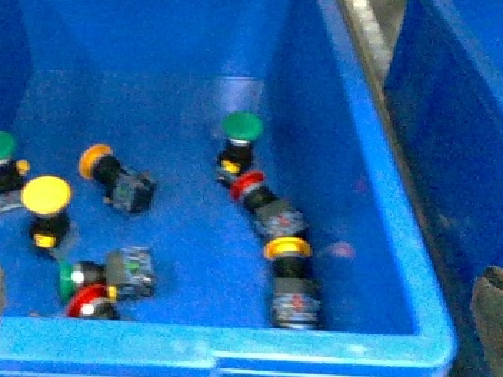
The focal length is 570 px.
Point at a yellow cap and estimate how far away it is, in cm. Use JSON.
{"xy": [45, 194], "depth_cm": 49.8}
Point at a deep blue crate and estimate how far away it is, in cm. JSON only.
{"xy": [73, 44], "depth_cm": 74.7}
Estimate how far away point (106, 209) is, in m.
0.562
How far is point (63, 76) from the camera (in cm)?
75.7
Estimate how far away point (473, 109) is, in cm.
47.4
